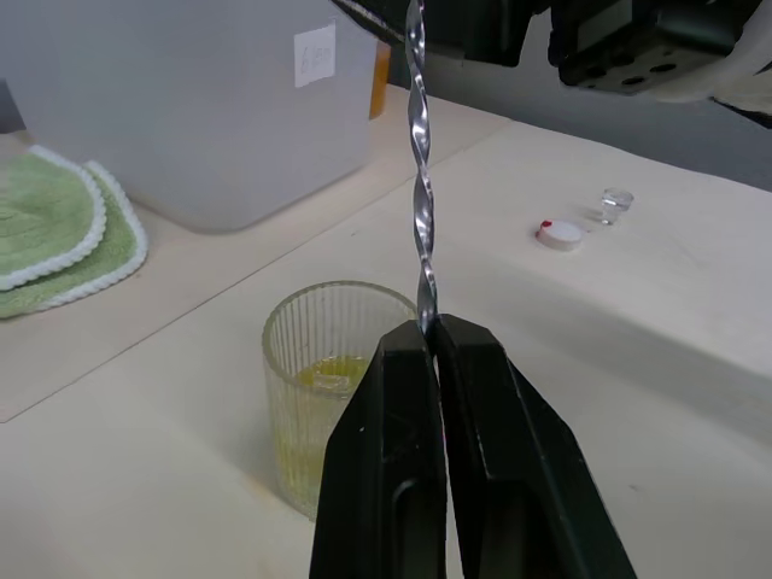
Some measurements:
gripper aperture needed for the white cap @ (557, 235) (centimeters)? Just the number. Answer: 4.2
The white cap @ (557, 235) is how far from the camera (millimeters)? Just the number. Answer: 430
